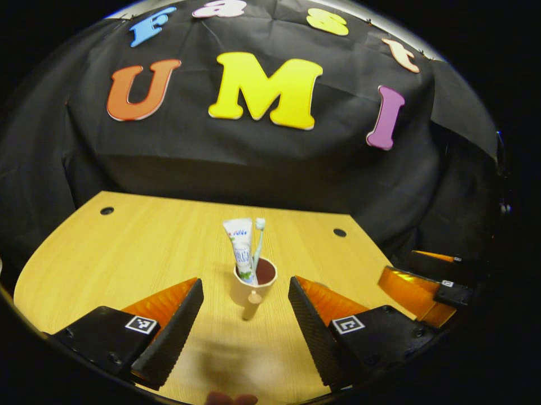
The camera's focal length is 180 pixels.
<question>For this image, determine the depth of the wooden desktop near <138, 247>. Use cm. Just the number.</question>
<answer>33.1</answer>
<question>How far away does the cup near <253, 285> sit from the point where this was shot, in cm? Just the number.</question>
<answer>23.0</answer>
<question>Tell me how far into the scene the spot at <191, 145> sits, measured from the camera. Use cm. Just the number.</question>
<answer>51.2</answer>
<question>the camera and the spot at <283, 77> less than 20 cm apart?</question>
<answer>No</answer>
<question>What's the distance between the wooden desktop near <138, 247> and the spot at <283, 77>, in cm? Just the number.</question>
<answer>68.8</answer>
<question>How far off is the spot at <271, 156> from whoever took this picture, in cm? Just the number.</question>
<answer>57.5</answer>
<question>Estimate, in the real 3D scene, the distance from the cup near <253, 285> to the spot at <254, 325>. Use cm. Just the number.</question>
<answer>10.6</answer>
